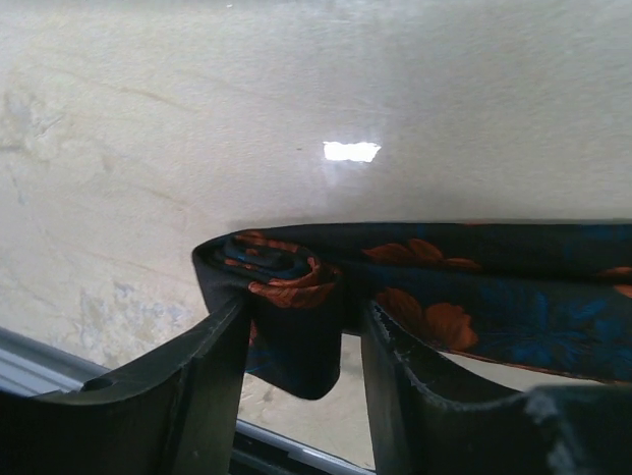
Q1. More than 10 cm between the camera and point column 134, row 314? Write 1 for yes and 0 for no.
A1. 1

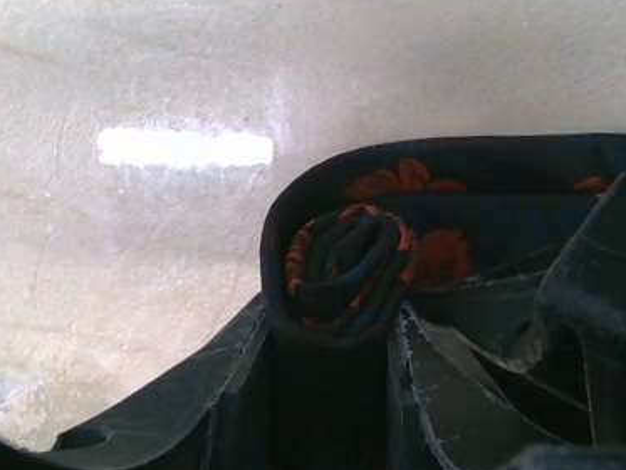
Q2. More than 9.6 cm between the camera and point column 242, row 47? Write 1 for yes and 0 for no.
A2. 1

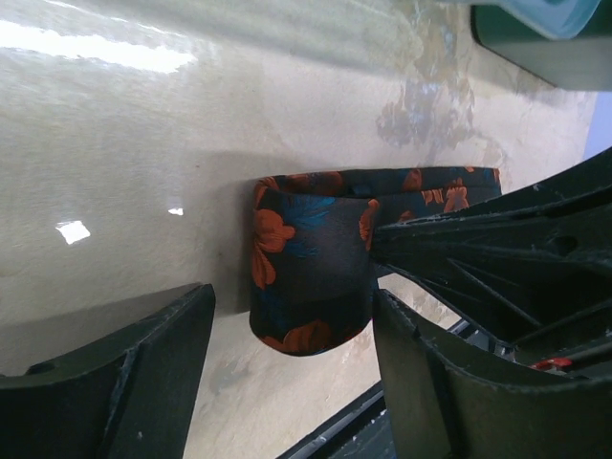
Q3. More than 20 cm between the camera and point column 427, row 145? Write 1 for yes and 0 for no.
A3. 1

